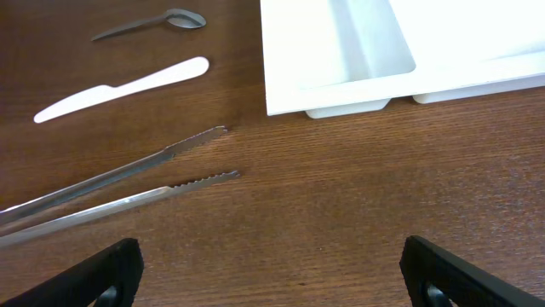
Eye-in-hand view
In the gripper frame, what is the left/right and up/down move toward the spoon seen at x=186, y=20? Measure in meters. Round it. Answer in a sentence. The in-plane displacement from the gripper axis to the spoon seen at x=186, y=20 amounts to 0.09 m to the left and 0.07 m up.
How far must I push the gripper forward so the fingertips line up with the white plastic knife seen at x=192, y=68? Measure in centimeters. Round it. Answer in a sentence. Moving straight along its axis, the tool tip reaches the level of the white plastic knife seen at x=192, y=68 after 19 cm.
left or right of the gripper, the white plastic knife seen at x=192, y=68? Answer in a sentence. To bring the tool in line with the white plastic knife seen at x=192, y=68, nudge it left.
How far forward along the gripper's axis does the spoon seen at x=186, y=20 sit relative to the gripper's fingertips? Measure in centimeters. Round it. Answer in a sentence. The remaining forward travel before the fingers are even with the spoon seen at x=186, y=20 is 25 cm.
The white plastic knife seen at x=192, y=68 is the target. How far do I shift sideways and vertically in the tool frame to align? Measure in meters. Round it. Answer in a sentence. The alignment correction needed for the white plastic knife seen at x=192, y=68 in the gripper's frame is 0.08 m to the left and 0.03 m up.
